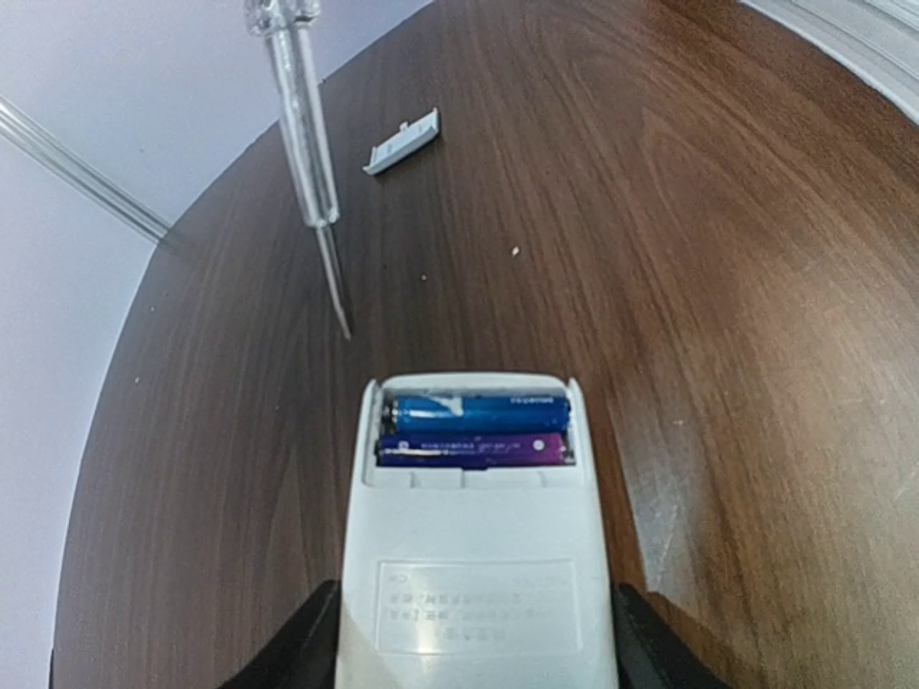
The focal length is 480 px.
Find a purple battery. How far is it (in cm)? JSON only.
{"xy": [441, 451], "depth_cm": 10.6}
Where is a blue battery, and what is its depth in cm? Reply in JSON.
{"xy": [409, 412], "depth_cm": 11.3}
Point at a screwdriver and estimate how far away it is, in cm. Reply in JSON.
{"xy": [282, 22], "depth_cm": 6.0}
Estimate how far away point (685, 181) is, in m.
0.144
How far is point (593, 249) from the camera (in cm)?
15.3
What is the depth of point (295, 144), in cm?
7.1
